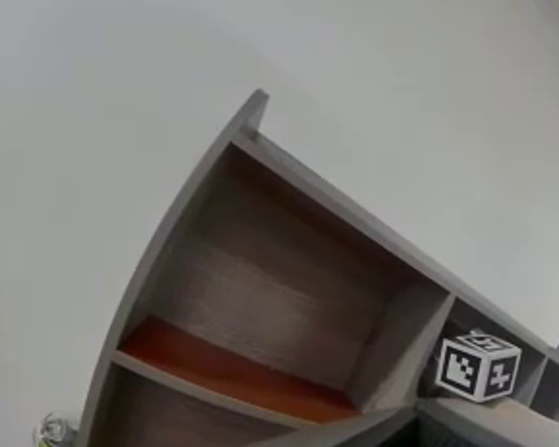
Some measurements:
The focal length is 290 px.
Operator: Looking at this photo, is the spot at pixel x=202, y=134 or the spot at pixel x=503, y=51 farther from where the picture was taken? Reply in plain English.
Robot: The spot at pixel x=503, y=51 is deeper.
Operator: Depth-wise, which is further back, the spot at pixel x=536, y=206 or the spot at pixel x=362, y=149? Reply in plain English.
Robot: The spot at pixel x=536, y=206, it's more distant.
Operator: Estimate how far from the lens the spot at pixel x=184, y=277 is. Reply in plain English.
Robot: Looks like 379 millimeters.
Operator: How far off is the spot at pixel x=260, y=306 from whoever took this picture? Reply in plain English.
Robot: Roughly 398 millimeters from the viewpoint.
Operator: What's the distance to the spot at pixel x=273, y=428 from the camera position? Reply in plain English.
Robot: Close to 381 millimeters.
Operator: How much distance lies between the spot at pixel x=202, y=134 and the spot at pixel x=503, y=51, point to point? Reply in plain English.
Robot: Best guess: 704 millimeters.
